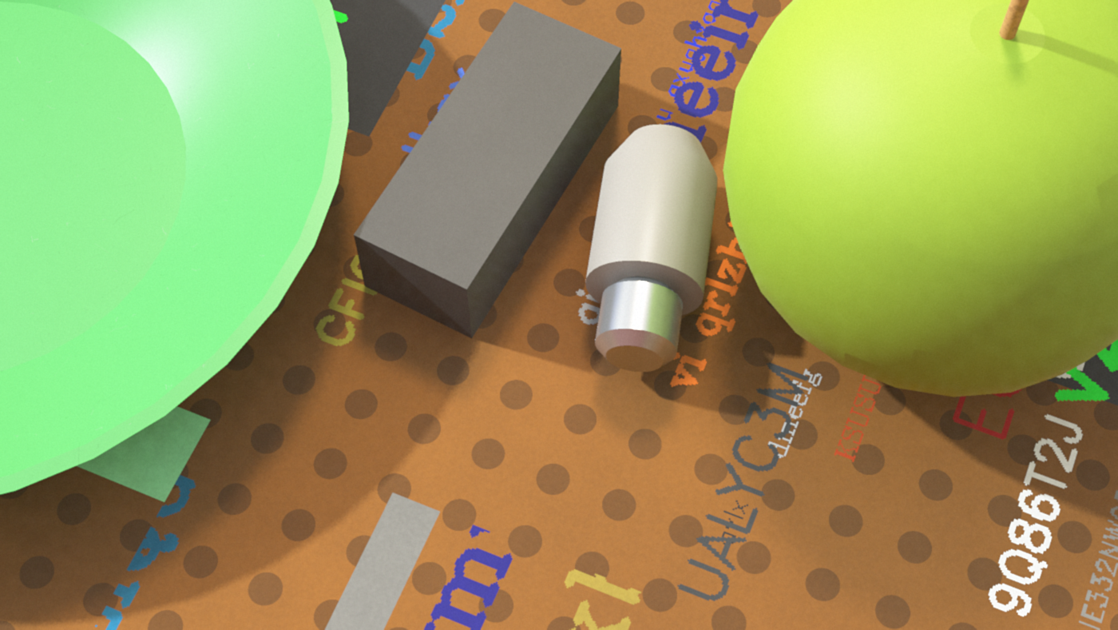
How distant is the plug at (x=651, y=245) from the block at (x=489, y=169)? 3 centimeters.
Estimate depth: the plug at (x=651, y=245). 30 centimeters.
i need the depth for the block at (x=489, y=169) 31 centimeters.
Give me the range from the camera to the point at (x=580, y=533). 30 centimeters.
Give me the range from the camera to the point at (x=200, y=580). 30 centimeters.
